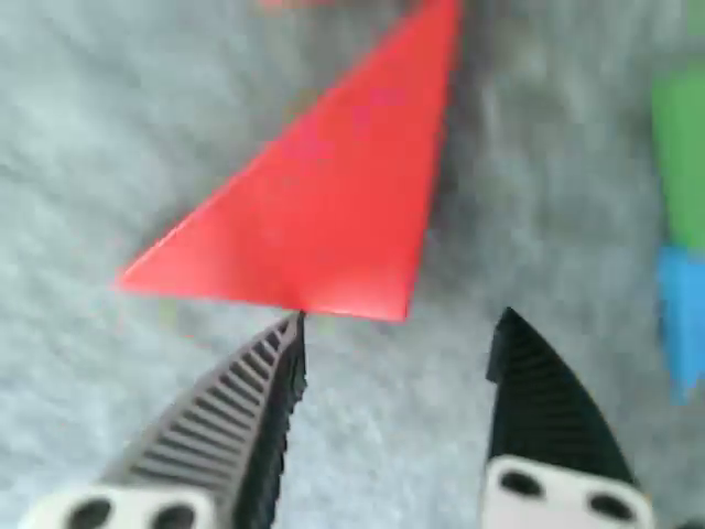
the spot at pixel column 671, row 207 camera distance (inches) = 4.2
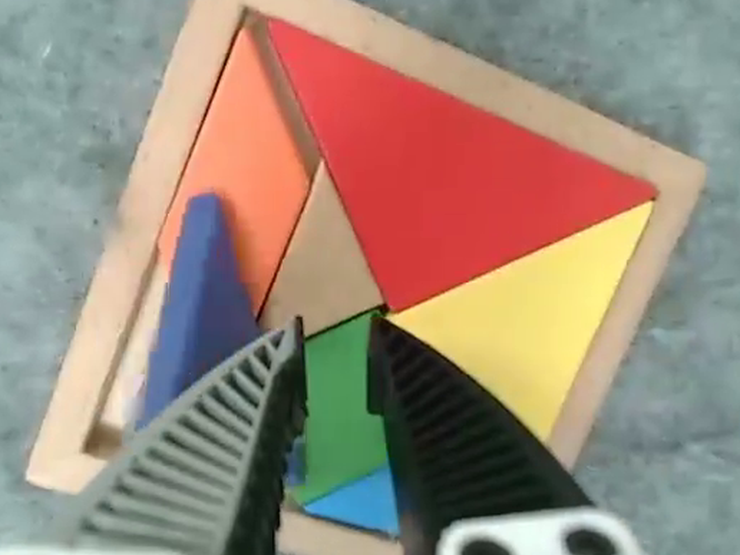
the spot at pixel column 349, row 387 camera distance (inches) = 6.0
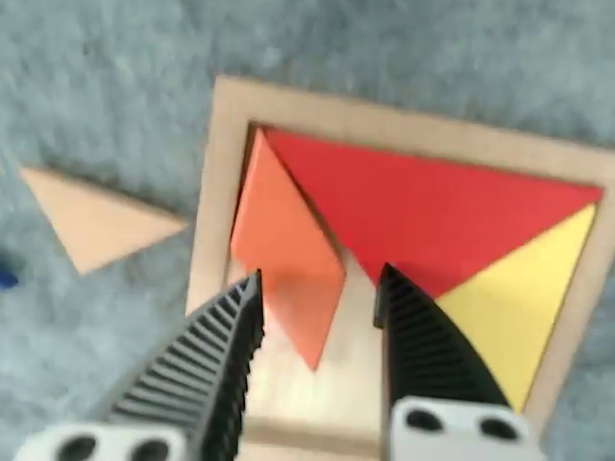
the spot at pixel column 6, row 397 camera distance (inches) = 5.8
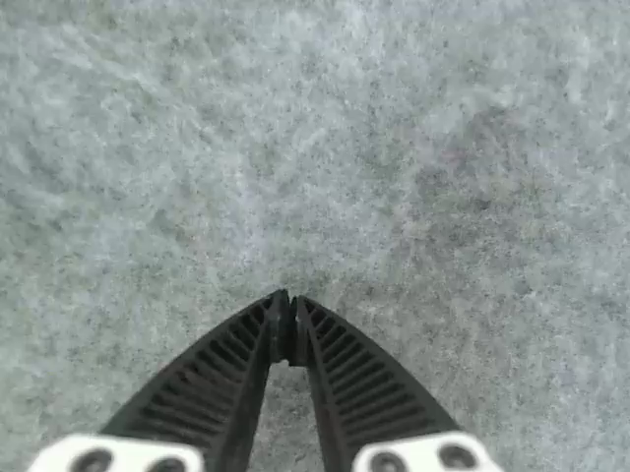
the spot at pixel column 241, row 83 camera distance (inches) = 5.6
